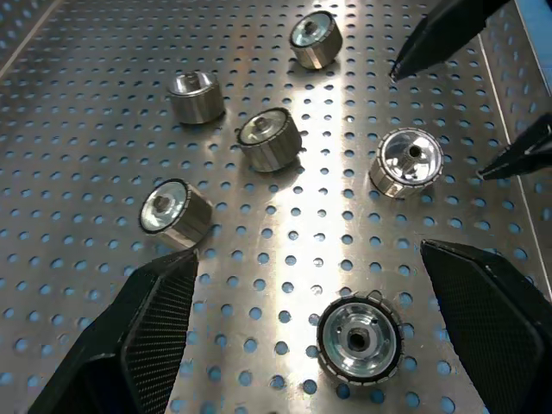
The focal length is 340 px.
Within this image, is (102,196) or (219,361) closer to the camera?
(219,361)

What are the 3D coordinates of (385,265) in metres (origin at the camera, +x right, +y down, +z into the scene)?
(0.060, 0.031, 0.188)

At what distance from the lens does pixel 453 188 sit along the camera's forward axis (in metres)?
0.205

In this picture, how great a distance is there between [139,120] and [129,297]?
21.5 cm

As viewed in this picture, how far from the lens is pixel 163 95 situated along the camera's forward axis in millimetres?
266

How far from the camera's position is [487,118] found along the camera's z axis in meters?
0.229

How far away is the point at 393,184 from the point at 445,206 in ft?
0.119

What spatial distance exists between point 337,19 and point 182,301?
285mm

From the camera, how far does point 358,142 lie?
0.229m

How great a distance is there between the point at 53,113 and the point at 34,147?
3.4cm

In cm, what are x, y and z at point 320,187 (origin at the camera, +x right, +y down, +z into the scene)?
(2.7, -1.4, 21.5)

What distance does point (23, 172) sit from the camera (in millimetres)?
241

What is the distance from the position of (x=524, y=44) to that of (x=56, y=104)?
34.8 centimetres

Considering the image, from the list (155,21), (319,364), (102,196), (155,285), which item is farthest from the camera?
(155,21)

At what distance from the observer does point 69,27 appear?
1.058 feet

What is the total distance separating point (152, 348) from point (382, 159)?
162mm

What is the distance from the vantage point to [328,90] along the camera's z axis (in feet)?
0.835

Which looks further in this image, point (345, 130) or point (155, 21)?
point (155, 21)

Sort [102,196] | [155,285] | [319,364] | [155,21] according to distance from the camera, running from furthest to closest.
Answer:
[155,21] → [102,196] → [319,364] → [155,285]

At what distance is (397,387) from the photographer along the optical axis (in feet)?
0.524

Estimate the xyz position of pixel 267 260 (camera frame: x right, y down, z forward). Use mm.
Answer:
(-5, 29, 196)

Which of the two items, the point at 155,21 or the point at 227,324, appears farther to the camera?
the point at 155,21

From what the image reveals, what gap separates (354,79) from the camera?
257mm
